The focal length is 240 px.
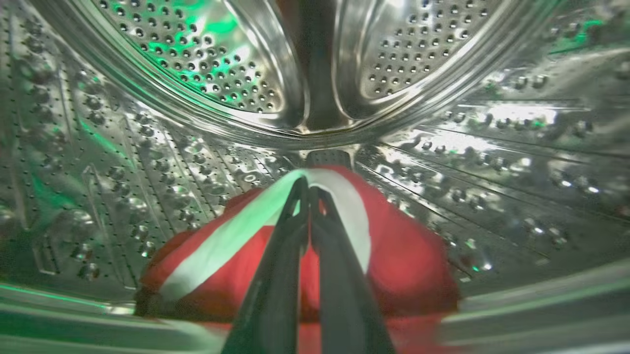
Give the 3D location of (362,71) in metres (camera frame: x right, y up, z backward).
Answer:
(0.066, 0.133, -0.329)

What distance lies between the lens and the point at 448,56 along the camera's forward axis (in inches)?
12.50

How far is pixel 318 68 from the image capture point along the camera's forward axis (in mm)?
313

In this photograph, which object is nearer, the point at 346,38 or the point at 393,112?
the point at 346,38

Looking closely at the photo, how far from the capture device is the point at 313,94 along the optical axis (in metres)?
0.343

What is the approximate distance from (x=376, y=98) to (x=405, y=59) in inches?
2.48

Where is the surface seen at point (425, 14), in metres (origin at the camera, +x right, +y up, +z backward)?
(0.138, 0.189, -0.290)

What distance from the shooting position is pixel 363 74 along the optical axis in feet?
1.091

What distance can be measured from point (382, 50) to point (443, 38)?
79 mm

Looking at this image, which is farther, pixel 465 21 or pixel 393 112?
pixel 393 112

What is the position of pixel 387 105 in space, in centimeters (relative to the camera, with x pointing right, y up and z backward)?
(11.2, 9.7, -36.6)

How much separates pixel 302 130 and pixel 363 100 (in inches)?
4.03

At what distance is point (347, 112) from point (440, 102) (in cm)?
12.9

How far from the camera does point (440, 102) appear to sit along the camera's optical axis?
335mm

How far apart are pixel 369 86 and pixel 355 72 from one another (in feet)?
0.111

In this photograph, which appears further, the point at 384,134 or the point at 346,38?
the point at 384,134

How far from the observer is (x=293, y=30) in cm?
27.9

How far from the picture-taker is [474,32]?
0.967ft

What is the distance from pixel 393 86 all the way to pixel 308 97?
12.4 centimetres

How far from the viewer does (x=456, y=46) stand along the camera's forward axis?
30.9 centimetres

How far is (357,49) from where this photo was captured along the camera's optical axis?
11.95 inches
